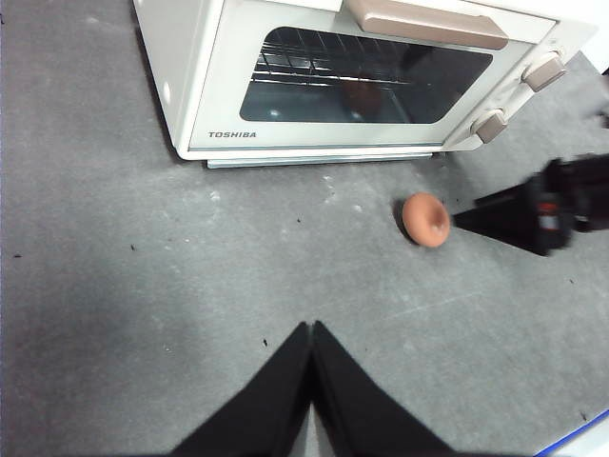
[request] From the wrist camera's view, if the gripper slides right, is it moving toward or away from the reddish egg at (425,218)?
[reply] toward
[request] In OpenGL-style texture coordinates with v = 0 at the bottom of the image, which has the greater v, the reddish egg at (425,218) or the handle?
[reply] the handle
